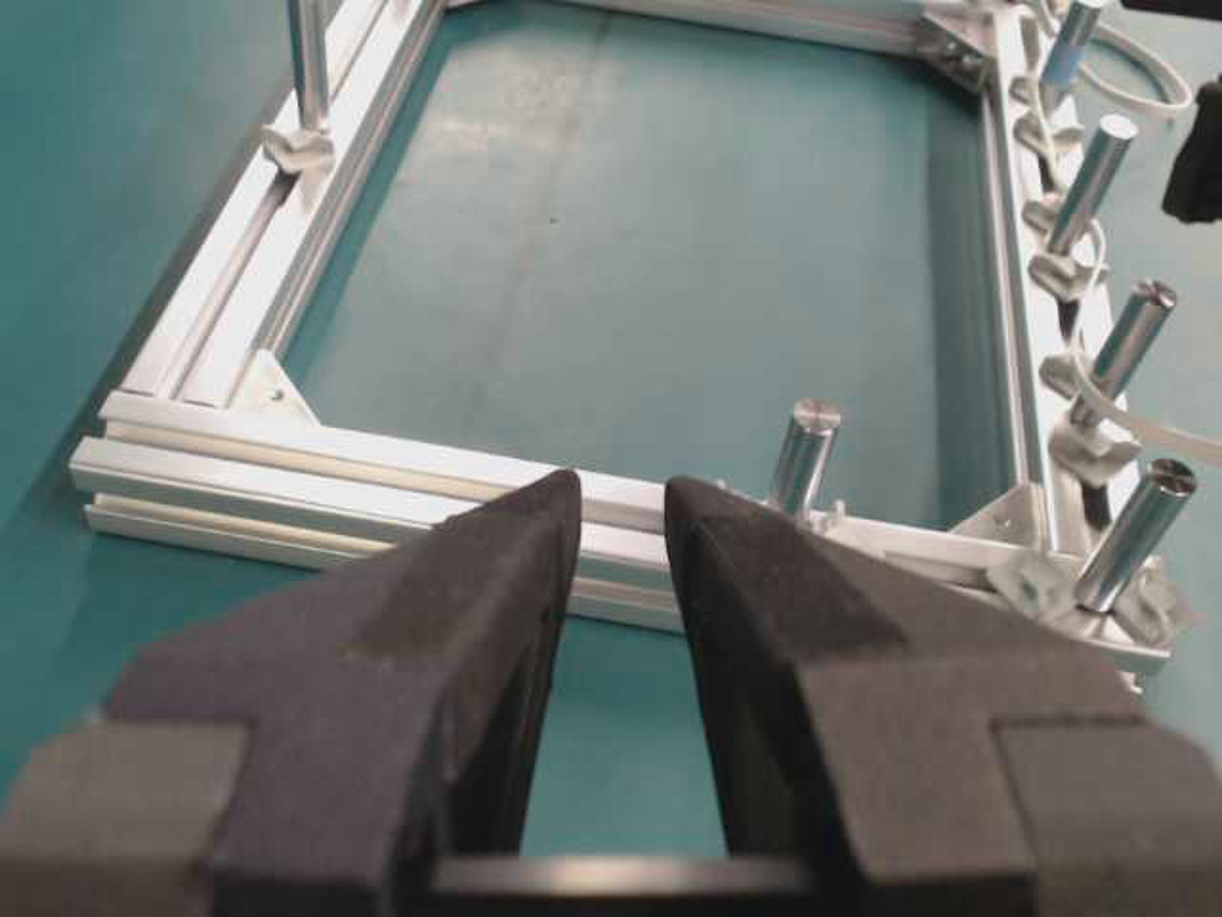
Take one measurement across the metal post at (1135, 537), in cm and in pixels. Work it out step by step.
Physical size: about 1.2 cm
Endpoints: (1114, 523), (1154, 549)
Apparent size = sqrt((1154 - 1114)^2 + (549 - 523)^2) = 48 px
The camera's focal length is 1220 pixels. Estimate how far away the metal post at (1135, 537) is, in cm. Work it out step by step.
Depth = focal length * physical size / apparent size = 1220 * 1.2 / 48 = 30.5 cm
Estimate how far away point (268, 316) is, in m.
0.389
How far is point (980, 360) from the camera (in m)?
0.440
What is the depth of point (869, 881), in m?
0.063
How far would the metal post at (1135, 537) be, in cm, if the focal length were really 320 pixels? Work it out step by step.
Depth = focal length * physical size / apparent size = 320 * 1.2 / 48 = 8.0 cm
